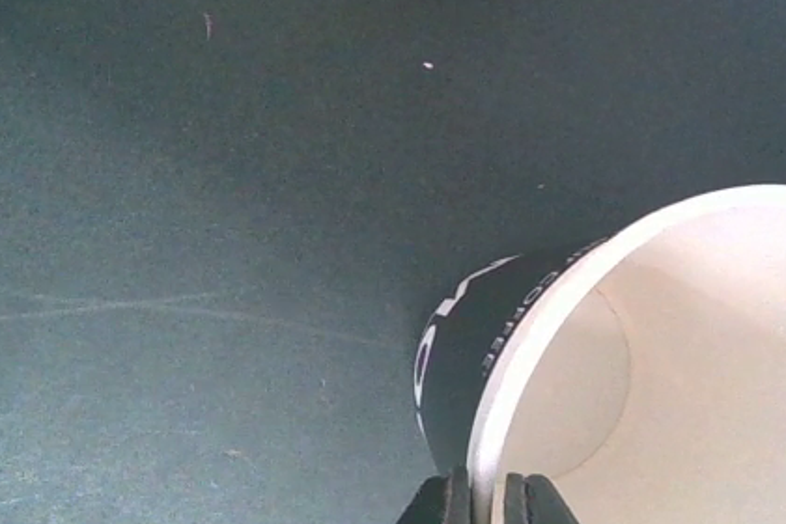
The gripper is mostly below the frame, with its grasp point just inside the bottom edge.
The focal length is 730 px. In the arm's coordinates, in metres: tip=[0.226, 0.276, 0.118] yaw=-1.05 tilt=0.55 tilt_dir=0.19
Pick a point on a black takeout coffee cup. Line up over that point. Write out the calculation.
Black takeout coffee cup: pixel (755, 446)
Where the gripper would land: (487, 513)
Gap right in the picture: about 0.060 m
Gap up in the picture: about -0.001 m
Picture right, in the arm's axes = (cos(yaw), sin(yaw)) = (cos(-1.05), sin(-1.05)) = (0.498, -0.867)
Picture up, in the arm's axes = (-sin(yaw), cos(yaw)) = (0.867, 0.498)
Move = gap right * picture right + gap up * picture up = 0.060 * (0.498, -0.867) + (-0.001) * (0.867, 0.498) = (0.029, -0.053) m
Target = tip + move = (0.226, 0.276) + (0.029, -0.053) = (0.255, 0.223) m
Length of the move = sqrt(0.029^2 + (-0.053)^2) = 0.060 m
Lined up before moving (within 0.02 m)? 0.060 >= 0.02, so no
